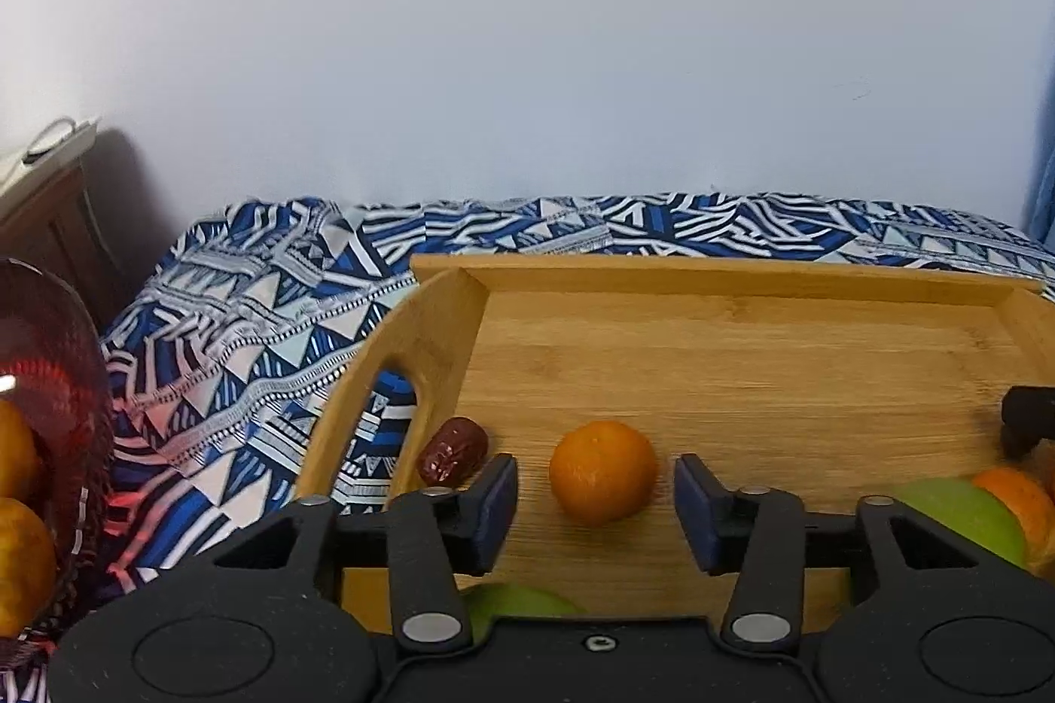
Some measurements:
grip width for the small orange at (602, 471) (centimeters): 3.6
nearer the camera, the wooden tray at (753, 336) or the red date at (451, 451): red date
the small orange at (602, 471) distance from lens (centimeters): 17.2
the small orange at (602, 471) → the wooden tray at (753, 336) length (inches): 4.7
